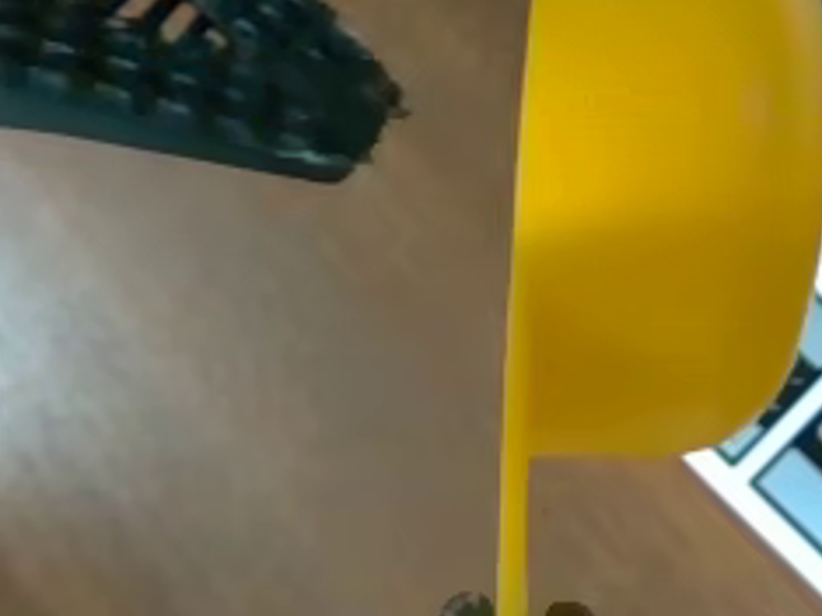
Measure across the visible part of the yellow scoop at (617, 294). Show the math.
Actual size ≈ 2.6 cm
Edge pixels: (512, 288), (806, 307)
Size in the image = √((806 - 512)² + (307 - 288)²) = 295 px
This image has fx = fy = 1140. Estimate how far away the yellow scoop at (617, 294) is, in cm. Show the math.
Distance = focal length · actual size / size in the image = 1140 · 2.6 / 295 = 10.0 cm
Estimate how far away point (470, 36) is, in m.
0.435
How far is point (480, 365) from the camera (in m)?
0.379
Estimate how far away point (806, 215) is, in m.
0.097
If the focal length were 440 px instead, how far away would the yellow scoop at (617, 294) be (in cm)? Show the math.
Distance = focal length · actual size / size in the image = 440 · 2.6 / 295 = 3.9 cm
